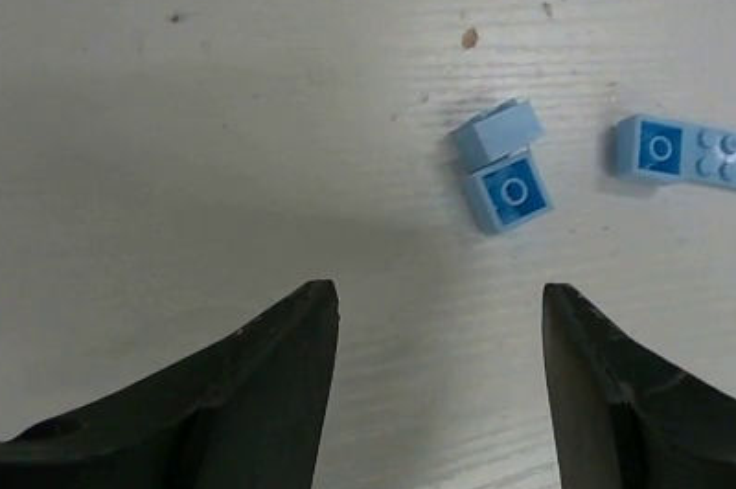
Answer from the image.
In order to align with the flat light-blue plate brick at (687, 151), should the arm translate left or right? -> right
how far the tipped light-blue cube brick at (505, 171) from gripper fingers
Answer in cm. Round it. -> 4
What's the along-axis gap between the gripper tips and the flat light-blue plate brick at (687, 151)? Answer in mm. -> 60
